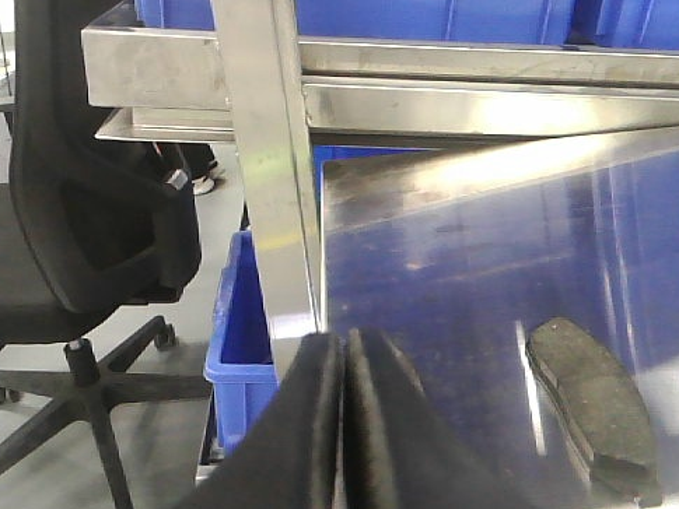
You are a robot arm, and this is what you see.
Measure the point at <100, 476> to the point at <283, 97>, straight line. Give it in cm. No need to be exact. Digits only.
102

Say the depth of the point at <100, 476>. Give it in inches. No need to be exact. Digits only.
53

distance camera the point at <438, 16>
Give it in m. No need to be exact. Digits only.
0.69

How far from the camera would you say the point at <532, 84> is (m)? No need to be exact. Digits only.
0.63

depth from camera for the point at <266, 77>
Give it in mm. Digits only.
562

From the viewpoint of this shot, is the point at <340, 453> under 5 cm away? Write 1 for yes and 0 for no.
0

